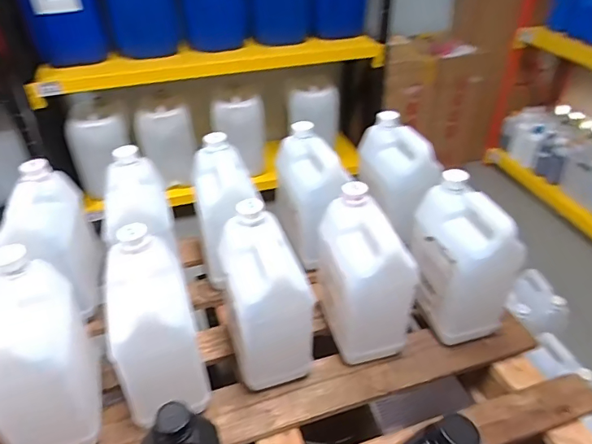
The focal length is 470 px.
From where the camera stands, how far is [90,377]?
785 millimetres

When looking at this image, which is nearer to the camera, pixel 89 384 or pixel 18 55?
pixel 89 384

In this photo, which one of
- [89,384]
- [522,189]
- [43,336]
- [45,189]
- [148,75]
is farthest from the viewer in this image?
[522,189]

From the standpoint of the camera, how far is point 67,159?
2.107m

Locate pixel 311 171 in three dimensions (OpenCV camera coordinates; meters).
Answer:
(0.031, -0.106, 0.973)

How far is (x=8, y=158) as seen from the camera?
216.7 centimetres

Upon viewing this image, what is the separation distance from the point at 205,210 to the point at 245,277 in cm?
27.1

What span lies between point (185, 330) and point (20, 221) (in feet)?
1.364

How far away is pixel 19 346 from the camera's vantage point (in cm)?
61.0

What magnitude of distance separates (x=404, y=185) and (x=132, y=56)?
150.9 centimetres

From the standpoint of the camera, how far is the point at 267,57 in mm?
2235

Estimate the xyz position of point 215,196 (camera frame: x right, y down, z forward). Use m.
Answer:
(-0.159, -0.051, 0.921)

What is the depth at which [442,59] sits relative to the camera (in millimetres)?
2380

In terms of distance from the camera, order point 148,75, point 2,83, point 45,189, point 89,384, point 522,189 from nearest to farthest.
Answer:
point 89,384 < point 45,189 < point 2,83 < point 148,75 < point 522,189

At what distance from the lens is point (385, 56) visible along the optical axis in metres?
2.183

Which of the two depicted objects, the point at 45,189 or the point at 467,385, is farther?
the point at 467,385

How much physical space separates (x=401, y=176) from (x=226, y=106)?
1.314 m

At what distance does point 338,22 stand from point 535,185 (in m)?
1.412

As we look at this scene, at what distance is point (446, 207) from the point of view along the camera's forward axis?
888 millimetres

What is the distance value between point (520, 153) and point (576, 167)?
36.1 cm

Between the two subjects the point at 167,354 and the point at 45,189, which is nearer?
the point at 167,354

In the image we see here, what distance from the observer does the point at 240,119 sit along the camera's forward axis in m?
2.241

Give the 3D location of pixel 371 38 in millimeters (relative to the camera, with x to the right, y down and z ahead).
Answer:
(358, -872, 2213)
